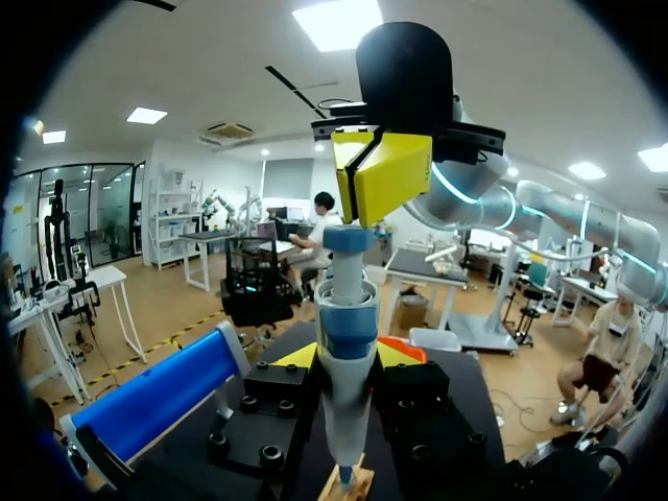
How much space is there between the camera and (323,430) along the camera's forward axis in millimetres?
365

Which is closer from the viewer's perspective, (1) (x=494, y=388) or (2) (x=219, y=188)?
(1) (x=494, y=388)

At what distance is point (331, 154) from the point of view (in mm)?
5061

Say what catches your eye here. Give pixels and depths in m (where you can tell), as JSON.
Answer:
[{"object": "white-and-blue plastic pipette", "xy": [344, 314], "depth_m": 0.076}, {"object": "pale wooden rack", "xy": [354, 486]}]

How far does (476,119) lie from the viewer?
2047 mm

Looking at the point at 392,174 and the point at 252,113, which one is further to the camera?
the point at 252,113

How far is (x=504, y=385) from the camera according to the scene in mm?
1288

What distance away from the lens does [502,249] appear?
4397 mm

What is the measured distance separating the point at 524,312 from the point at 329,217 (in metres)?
2.596

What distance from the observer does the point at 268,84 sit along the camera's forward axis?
1.790 meters

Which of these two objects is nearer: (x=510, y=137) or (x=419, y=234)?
(x=510, y=137)

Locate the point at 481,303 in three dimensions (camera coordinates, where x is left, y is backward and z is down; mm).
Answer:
(-2315, -3179, 717)

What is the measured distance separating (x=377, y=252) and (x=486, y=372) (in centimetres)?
275.0

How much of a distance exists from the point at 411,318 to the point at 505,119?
2.721 metres

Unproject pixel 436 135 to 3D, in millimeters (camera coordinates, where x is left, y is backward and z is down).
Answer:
(-59, -116, -80)

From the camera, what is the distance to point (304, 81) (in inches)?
71.11

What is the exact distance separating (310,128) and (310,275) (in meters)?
2.754

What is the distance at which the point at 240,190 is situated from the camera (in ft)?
17.728
